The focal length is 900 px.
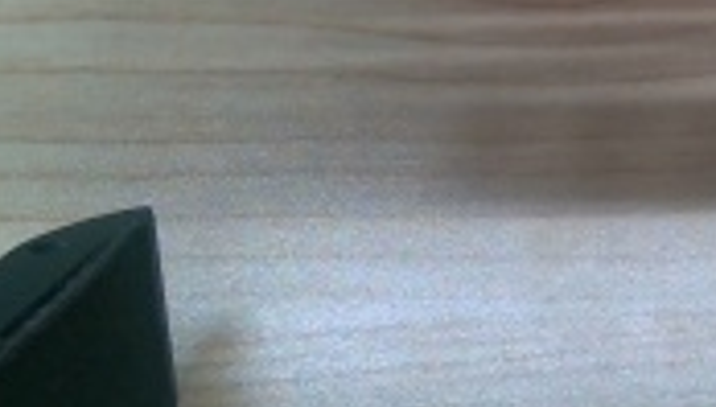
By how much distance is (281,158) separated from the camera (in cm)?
11.9

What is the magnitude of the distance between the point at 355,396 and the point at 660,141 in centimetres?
5.0

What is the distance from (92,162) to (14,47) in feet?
0.079

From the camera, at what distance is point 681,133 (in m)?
0.111

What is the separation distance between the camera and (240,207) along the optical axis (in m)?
0.117

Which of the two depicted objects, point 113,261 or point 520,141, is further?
point 520,141

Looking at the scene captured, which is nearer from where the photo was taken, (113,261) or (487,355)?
(113,261)

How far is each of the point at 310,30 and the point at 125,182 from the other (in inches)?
1.27

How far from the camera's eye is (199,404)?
10.6cm

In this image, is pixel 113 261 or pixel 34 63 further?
pixel 34 63

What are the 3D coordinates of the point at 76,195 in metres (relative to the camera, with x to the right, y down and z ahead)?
(-0.035, -0.001, 0.122)

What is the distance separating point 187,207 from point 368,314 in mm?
28

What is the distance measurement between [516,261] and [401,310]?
0.59 inches

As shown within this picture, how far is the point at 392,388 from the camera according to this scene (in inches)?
4.03

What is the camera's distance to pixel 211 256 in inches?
4.49

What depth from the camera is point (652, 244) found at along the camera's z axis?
10.5cm

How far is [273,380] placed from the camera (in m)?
0.105

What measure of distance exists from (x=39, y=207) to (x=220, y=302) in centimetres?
2.8

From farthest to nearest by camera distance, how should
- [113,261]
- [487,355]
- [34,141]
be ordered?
1. [34,141]
2. [487,355]
3. [113,261]

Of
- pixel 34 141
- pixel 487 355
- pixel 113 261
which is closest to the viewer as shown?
pixel 113 261

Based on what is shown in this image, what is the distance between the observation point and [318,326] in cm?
10.7

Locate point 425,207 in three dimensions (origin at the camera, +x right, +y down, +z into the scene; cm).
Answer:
(0.9, 0.1, 11.2)

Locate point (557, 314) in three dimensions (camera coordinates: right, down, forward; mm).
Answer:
(24, 13, 103)
